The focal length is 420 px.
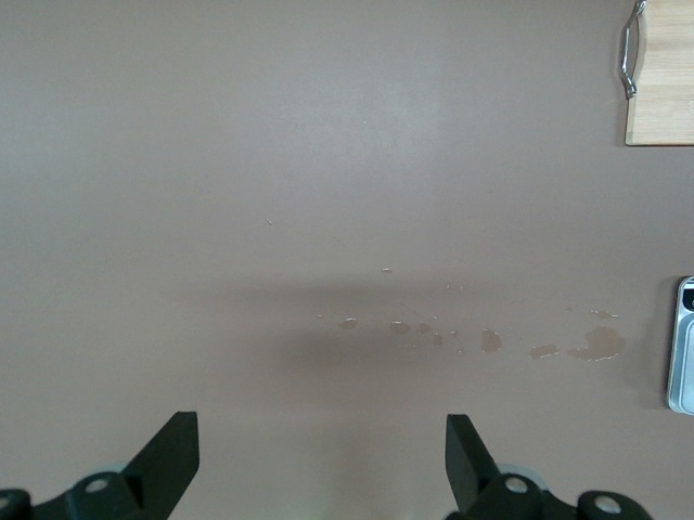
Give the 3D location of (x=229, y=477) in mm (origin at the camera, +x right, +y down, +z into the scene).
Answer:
(-192, 337, 661)

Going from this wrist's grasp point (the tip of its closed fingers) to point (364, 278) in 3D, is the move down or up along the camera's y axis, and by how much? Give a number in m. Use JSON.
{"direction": "up", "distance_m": 0.042}

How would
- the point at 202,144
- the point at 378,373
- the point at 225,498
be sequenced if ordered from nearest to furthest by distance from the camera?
the point at 202,144
the point at 378,373
the point at 225,498

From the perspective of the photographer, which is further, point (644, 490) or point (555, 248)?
point (644, 490)

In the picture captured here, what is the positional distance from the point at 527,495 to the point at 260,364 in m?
0.565

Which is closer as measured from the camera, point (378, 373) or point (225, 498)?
point (378, 373)

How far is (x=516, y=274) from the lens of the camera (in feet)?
1.956

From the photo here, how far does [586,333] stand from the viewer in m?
0.608

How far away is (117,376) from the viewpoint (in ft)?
2.089

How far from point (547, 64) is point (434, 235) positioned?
26.6 centimetres

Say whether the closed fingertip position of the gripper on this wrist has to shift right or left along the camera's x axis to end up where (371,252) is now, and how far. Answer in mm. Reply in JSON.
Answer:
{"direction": "right", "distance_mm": 40}

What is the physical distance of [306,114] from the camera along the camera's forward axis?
0.564 meters

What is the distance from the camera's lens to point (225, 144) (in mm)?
573

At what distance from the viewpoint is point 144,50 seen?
554mm

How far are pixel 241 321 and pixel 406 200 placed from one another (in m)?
0.295

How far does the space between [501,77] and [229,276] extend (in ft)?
1.513

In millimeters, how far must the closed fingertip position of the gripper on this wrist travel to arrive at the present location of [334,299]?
445

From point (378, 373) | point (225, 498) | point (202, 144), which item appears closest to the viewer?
point (202, 144)

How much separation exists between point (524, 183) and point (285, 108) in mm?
340

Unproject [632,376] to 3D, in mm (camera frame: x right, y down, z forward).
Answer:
(419, 166, 618)

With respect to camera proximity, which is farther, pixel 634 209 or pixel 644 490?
pixel 644 490

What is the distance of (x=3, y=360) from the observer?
636mm

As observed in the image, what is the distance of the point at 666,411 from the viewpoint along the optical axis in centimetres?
62.5

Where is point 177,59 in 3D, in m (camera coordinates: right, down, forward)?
(-0.230, -0.274, 0.555)

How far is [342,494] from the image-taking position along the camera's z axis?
66.2cm

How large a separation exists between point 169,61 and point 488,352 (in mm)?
602

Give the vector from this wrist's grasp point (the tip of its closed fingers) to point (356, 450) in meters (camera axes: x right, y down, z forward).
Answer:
(0.019, 0.225, 0.484)
